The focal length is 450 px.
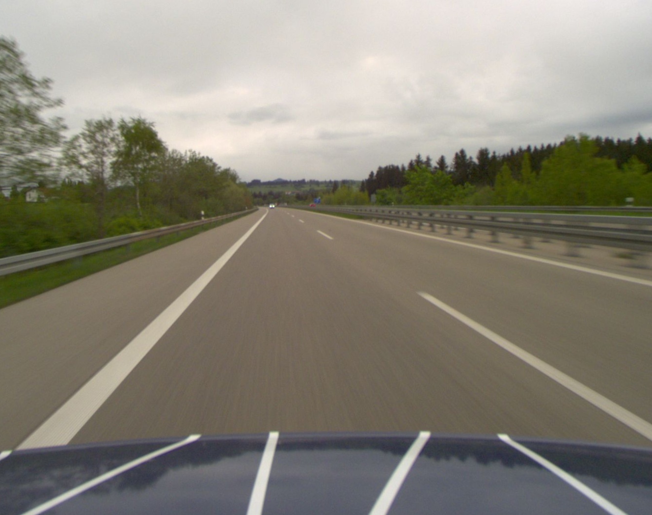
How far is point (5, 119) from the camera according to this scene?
60.1 ft

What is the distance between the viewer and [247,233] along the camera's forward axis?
25.0 m

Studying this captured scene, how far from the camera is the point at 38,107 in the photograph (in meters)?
18.8

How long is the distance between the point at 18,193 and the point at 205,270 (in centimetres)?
1298

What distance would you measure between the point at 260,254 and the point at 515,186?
42.0 meters

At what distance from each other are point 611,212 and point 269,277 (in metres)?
30.5

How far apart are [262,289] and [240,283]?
40.3 inches

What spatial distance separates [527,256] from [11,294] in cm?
1226

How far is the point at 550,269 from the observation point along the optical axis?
1037 centimetres

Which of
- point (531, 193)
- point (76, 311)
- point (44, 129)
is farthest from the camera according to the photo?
point (531, 193)

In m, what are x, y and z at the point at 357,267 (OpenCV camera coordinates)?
(0.69, 0.22, 11.31)

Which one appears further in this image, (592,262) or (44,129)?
(44,129)

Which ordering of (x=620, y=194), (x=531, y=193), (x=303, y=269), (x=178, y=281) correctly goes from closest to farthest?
(x=178, y=281) < (x=303, y=269) < (x=620, y=194) < (x=531, y=193)

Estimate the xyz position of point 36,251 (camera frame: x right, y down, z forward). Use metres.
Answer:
(-12.48, -0.22, 17.88)

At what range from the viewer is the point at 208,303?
301 inches

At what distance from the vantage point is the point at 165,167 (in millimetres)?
44561

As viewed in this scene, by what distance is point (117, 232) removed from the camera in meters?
27.8

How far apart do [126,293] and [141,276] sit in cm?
219

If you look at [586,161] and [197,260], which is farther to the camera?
[586,161]

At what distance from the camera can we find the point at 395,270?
10785 millimetres

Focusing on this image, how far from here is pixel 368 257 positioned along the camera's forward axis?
13.1 m

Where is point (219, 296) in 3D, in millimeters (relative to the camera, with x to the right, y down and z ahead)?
(-2032, 714, 8240)

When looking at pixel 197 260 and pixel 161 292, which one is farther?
pixel 197 260
